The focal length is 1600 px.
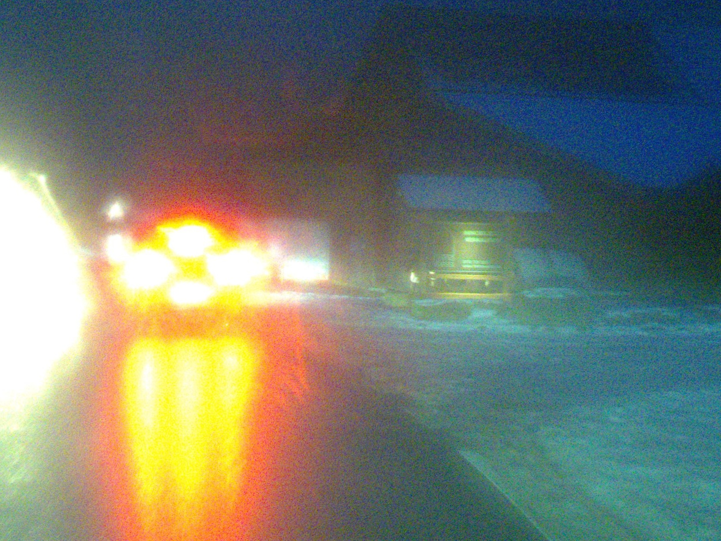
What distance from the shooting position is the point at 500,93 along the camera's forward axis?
46.5m

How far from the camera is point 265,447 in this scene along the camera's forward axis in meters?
11.9

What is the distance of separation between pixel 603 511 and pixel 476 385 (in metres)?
8.13

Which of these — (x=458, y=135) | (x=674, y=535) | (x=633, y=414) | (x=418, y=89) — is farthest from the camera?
(x=418, y=89)

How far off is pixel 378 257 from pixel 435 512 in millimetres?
44320

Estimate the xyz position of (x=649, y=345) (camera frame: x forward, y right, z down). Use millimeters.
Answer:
(23113, 4165, 1071)

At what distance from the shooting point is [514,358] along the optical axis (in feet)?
64.6

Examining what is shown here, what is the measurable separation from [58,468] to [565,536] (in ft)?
12.7

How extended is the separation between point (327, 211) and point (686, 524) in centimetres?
4775

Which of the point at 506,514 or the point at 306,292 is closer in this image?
the point at 506,514

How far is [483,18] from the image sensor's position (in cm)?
5043

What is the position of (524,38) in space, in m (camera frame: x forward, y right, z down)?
(49.77, 5.09, -7.17)

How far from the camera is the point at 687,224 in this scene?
31000 mm

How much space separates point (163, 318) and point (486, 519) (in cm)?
1739

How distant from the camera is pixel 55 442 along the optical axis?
11944 millimetres

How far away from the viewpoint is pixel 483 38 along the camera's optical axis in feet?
162

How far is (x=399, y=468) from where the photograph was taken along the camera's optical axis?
10.6 metres

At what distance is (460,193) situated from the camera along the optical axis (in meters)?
31.5

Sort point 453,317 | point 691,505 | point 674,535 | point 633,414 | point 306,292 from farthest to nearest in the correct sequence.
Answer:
point 306,292, point 453,317, point 633,414, point 691,505, point 674,535

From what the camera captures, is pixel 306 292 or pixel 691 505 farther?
pixel 306 292

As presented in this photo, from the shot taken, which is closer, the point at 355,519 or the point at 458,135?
the point at 355,519

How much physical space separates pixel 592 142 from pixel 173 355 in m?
15.3

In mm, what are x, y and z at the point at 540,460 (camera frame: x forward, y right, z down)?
(10587, 1192, 1243)
